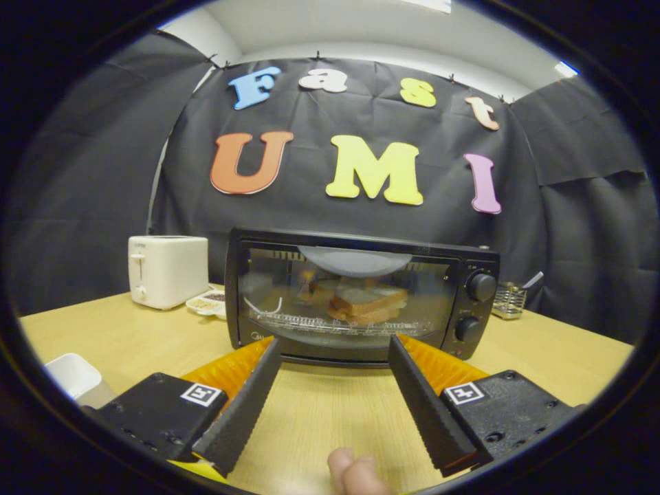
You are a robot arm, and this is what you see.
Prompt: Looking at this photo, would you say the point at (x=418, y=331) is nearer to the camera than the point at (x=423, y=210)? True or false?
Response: true

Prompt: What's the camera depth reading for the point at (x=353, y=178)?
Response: 72.3 centimeters

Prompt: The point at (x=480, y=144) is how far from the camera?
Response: 74.8 centimeters

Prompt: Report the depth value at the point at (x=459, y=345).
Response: 22.1 centimeters

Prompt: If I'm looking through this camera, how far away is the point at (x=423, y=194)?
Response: 71.9 centimeters

